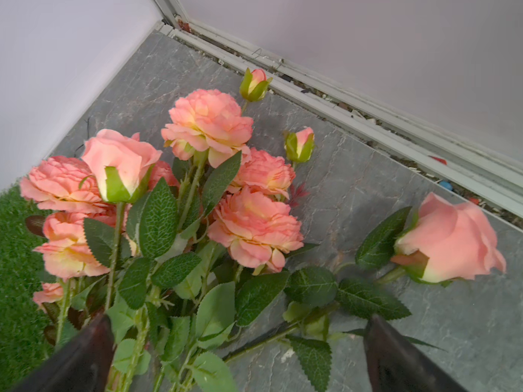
Q: Is the pink flowers at (209, 123) small enough across to fit a 4.3 cm opening? Return a boolean.
A: False
Q: What's the depth of the pink flowers at (209, 123) in this frame?
A: 19.0 cm
